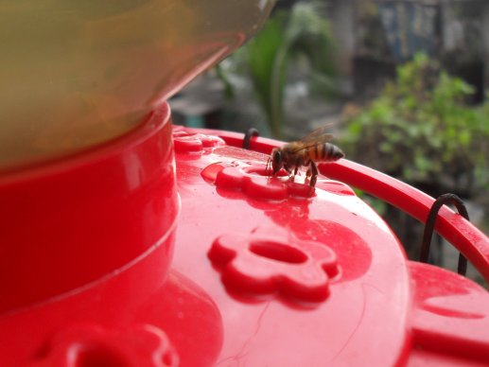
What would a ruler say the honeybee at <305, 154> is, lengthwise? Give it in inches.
0.5 inches.

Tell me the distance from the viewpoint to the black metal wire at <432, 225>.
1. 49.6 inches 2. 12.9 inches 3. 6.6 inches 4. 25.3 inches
3.

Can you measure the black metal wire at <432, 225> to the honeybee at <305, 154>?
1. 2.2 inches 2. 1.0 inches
2.

